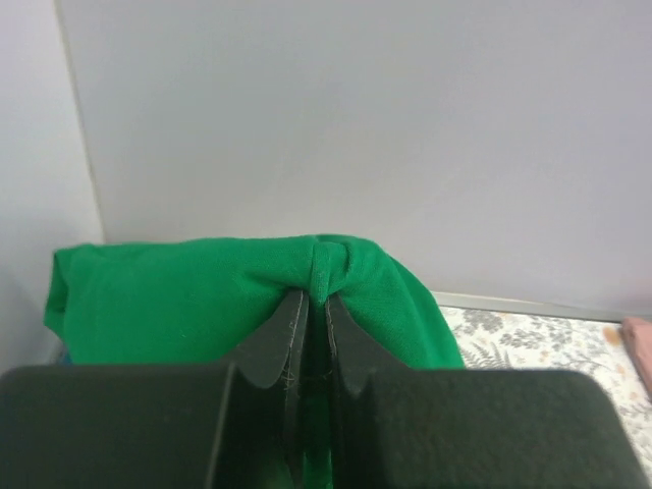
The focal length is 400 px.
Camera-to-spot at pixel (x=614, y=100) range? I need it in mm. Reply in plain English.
The estimated depth of the spot at pixel (x=614, y=100) from the camera is 360 millimetres.
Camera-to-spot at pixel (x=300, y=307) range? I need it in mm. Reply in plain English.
The estimated depth of the spot at pixel (x=300, y=307) from the camera is 121 millimetres.
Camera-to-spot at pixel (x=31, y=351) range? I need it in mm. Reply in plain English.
The estimated depth of the spot at pixel (x=31, y=351) from the camera is 350 millimetres.
